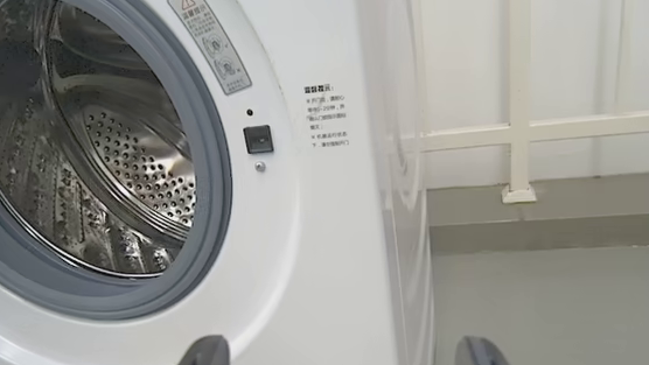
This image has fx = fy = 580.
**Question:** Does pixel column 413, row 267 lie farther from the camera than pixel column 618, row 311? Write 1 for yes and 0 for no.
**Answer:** 0

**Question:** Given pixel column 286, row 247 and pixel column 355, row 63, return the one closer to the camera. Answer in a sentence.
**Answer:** Of pixel column 286, row 247 and pixel column 355, row 63, the camera is closer to pixel column 355, row 63.

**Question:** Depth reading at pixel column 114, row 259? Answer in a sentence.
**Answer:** Pixel column 114, row 259 lies at roughly 65.4 centimetres from the camera.

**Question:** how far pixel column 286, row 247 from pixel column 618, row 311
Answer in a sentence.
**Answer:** Pixel column 286, row 247 and pixel column 618, row 311 sit about 69.4 centimetres from each other.

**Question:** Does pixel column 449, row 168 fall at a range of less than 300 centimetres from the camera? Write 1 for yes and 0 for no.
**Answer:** 1

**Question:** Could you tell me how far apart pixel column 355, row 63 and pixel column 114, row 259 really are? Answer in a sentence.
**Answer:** Taking depth into account, pixel column 355, row 63 and pixel column 114, row 259 are 39.0 centimetres apart.

